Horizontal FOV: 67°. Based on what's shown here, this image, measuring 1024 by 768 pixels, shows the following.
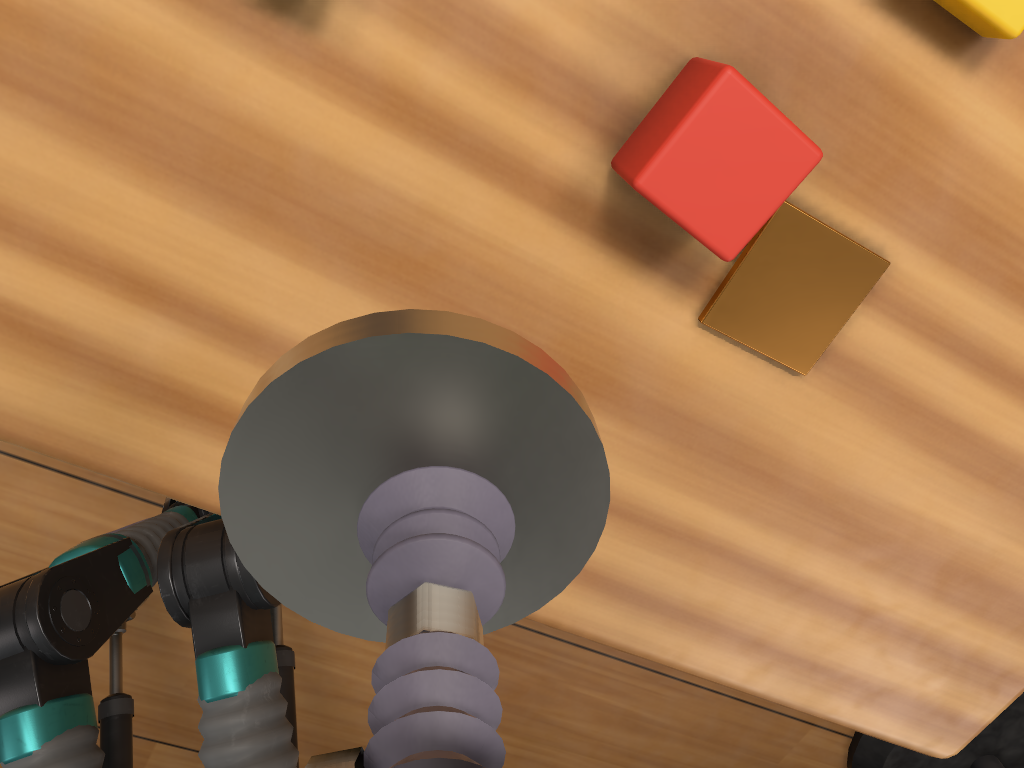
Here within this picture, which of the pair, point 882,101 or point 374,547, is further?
point 882,101

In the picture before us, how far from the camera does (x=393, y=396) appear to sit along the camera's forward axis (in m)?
0.110

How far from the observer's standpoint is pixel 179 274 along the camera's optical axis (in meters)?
0.306

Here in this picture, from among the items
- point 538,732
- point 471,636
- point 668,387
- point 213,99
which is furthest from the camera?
point 538,732

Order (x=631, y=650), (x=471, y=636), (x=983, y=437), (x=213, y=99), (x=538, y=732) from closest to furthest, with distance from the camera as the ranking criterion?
(x=471, y=636), (x=213, y=99), (x=983, y=437), (x=631, y=650), (x=538, y=732)

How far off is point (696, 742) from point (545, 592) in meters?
1.674

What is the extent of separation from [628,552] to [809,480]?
0.097 metres

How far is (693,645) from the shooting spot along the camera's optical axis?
0.428 meters

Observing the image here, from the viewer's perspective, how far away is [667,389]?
352 millimetres

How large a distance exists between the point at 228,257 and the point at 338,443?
21.8 centimetres

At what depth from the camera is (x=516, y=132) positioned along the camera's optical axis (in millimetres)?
294

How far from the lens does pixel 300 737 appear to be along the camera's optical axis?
1.478 metres

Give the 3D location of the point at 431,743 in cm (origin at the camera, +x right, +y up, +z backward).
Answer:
(-0.9, -3.9, -8.3)

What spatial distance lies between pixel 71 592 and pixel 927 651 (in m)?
0.757

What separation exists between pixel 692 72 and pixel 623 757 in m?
1.600

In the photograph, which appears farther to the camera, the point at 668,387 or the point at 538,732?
the point at 538,732

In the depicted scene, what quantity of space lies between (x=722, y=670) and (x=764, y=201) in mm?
283

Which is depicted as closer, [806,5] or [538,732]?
[806,5]

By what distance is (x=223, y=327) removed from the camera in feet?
1.041

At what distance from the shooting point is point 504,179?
0.301 meters

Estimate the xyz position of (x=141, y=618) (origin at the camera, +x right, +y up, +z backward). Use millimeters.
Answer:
(-628, -398, -1310)

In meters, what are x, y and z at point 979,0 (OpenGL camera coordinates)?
(0.163, 0.134, -0.270)

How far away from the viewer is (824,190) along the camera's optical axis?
12.46 inches
